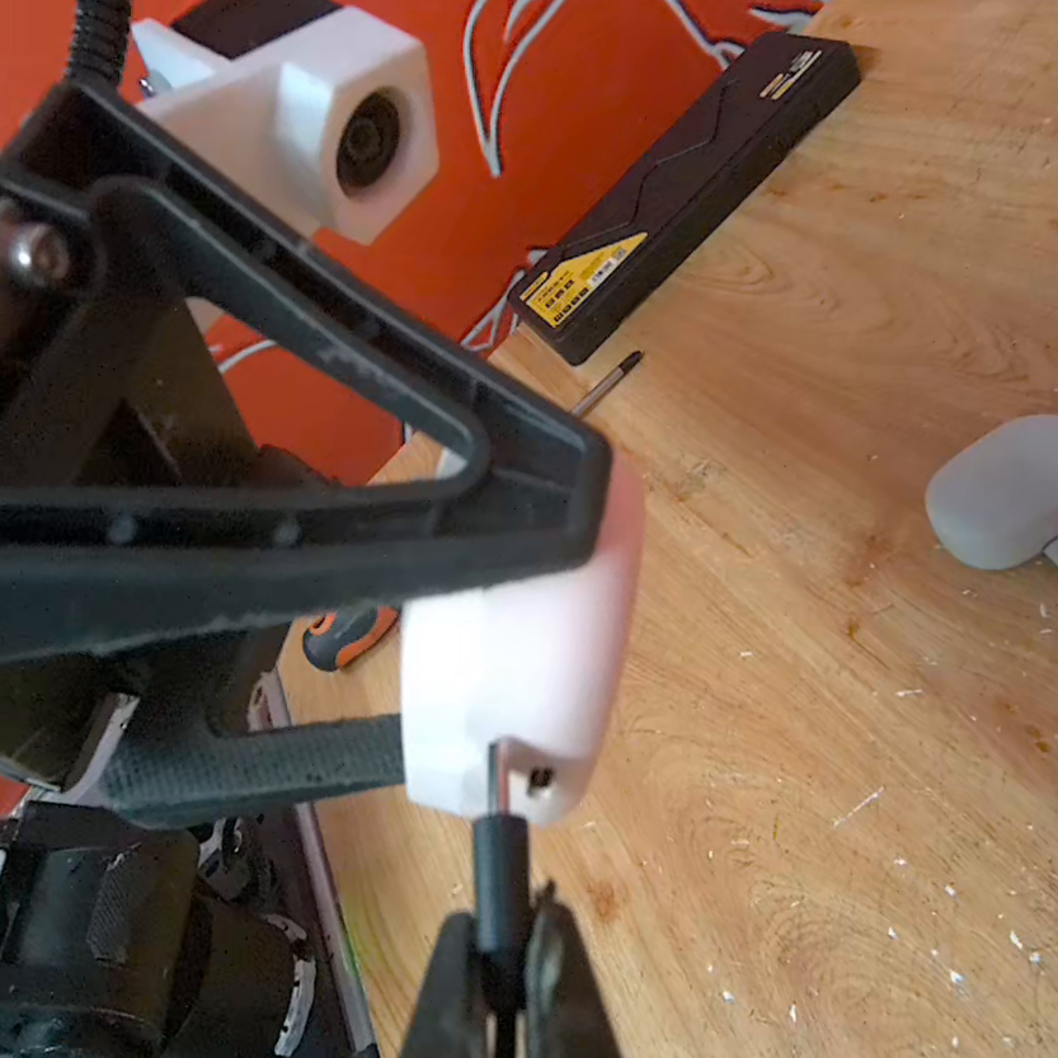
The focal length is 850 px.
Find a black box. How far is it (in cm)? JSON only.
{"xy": [779, 89], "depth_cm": 54.6}
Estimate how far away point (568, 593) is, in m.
0.10
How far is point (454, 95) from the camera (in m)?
0.59
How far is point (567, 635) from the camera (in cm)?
9.9
